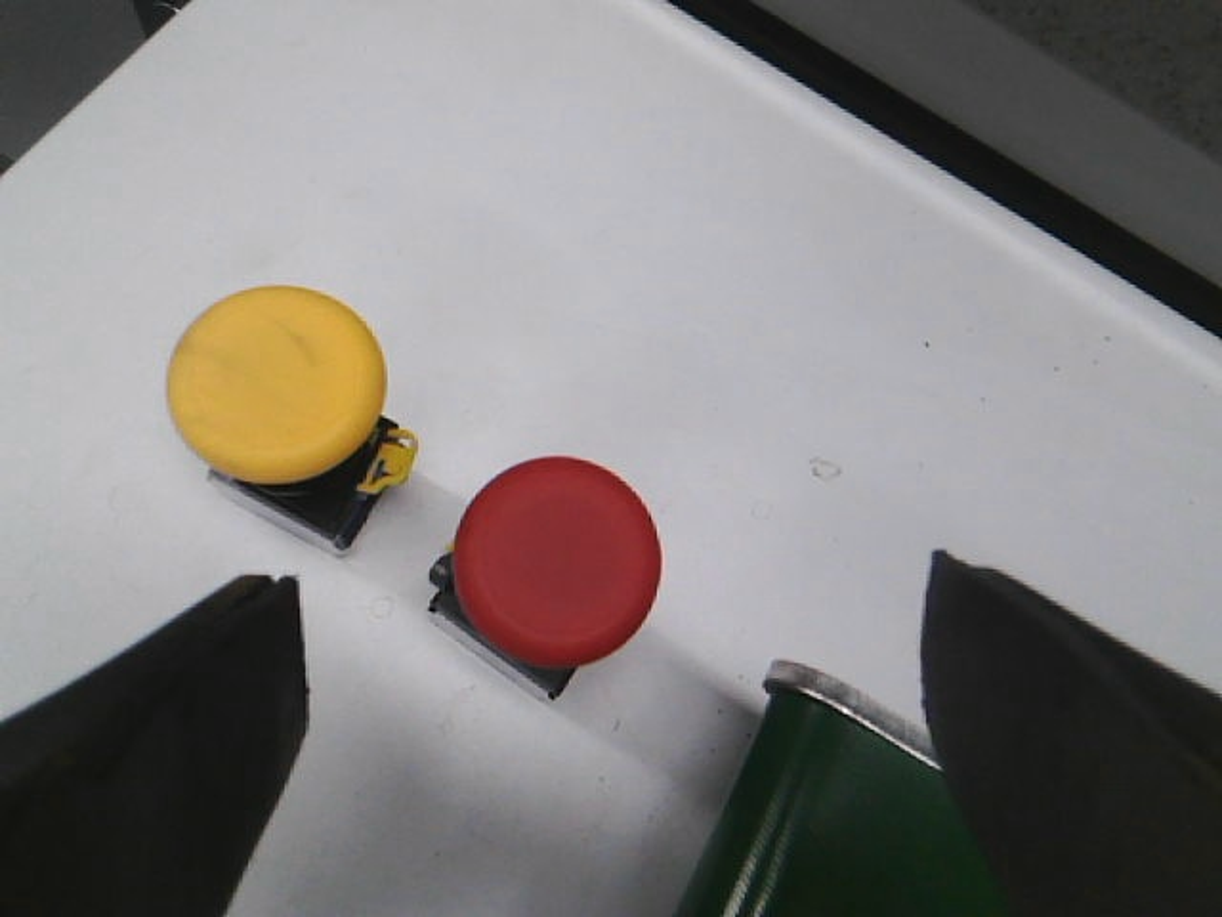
In a top-to-bottom list of what's in the photo, would the yellow button seen at (277, 373) be placed after the red button seen at (558, 553)? Format: JSON
Answer: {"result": "no"}
With y growing downward, would a filter keeping objects whose y is greater than the y of the red button seen at (558, 553) keep the yellow button seen at (277, 373)? Format: JSON
Answer: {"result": "no"}
In pixel coordinates, is x of the red button seen at (558, 553) minus x of the yellow button seen at (277, 373) positive or negative? Format: JSON
Answer: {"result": "positive"}
From the camera, which is not to the right of the other, the yellow button seen at (277, 373) or the red button seen at (558, 553)? Format: JSON
Answer: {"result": "the yellow button"}
